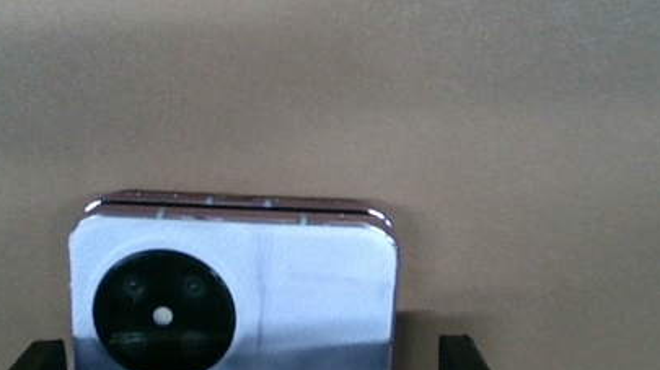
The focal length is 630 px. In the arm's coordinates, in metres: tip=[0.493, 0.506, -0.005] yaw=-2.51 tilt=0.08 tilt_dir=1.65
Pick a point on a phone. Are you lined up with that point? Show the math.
Phone: at (232, 318)
Going straight down, the gripper lands at: (254, 347)
Error right in the image ≈ -0.003 m
Error up in the image ≈ 0.020 m
Image right, in the arm's axes = (cos(yaw), sin(yaw)) = (cos(-2.51), sin(-2.51)) = (-0.807, -0.590)
Image up, in the arm's axes = (-sin(yaw), cos(yaw)) = (0.590, -0.807)
Move = error right · image right + error up · image up = -0.003 · (-0.807, -0.590) + 0.020 · (0.590, -0.807) = (0.014, -0.014) m
Target = tip + move = (0.493, 0.506) + (0.014, -0.014) = (0.507, 0.492) m
Distance to move = √(0.014² + (-0.014)²) = 0.01980 m
Lined up (within 0.02 m)? 0.01980 < 0.02, so yes
